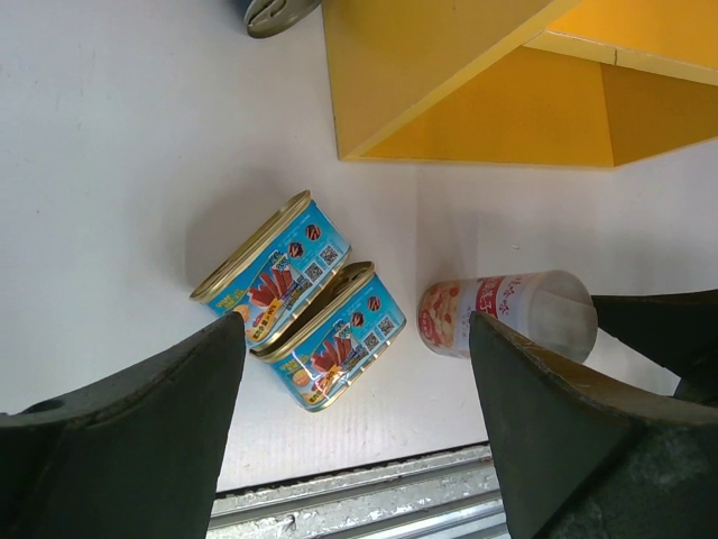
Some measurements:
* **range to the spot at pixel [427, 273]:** 37.9 cm
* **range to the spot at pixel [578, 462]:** 7.6 cm
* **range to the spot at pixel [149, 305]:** 28.0 cm
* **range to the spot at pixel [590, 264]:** 47.5 cm
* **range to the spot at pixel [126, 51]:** 28.5 cm
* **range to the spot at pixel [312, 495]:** 31.7 cm
